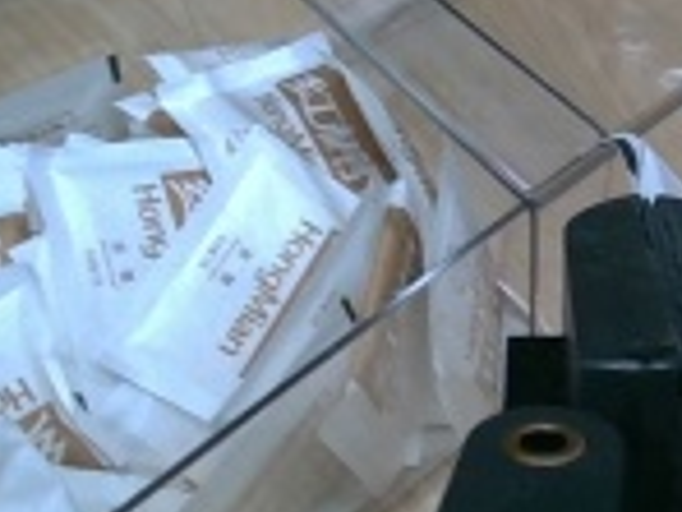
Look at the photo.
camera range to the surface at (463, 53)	21.3 centimetres.
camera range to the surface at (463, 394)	24.6 centimetres.
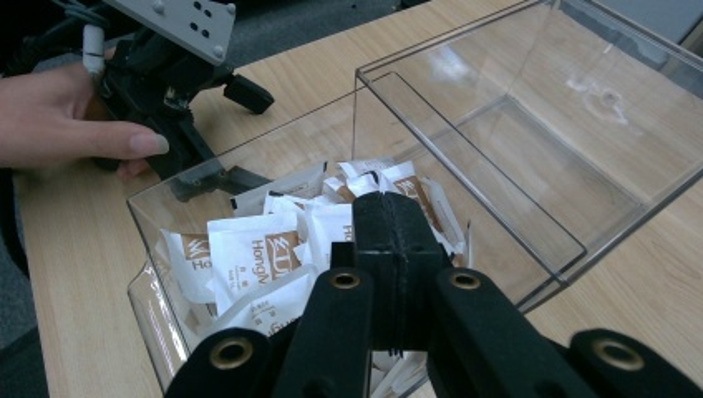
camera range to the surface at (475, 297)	6.8 centimetres.
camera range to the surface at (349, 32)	41.2 centimetres.
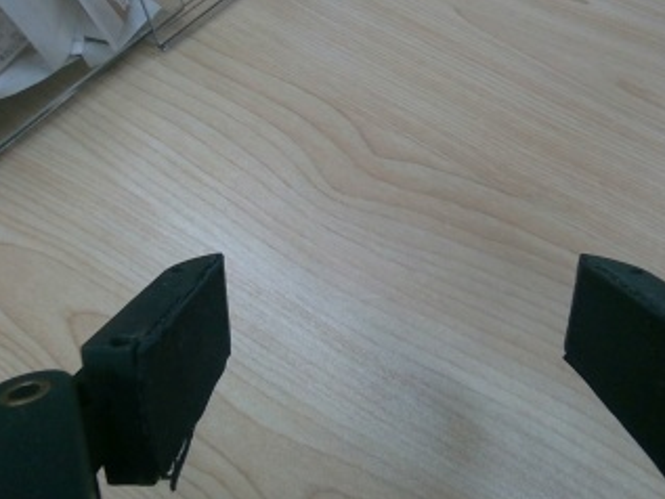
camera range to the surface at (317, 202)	18.0 centimetres.
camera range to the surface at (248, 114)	20.2 centimetres.
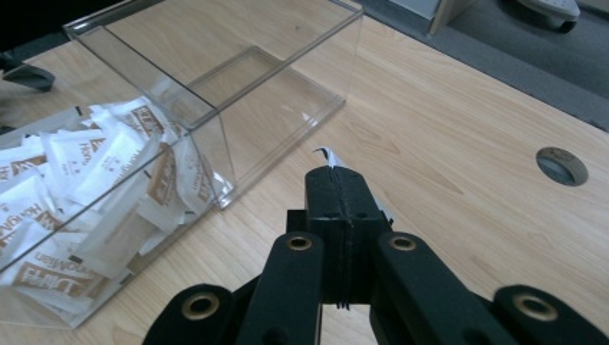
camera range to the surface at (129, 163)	23.6 centimetres.
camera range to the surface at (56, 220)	20.1 centimetres.
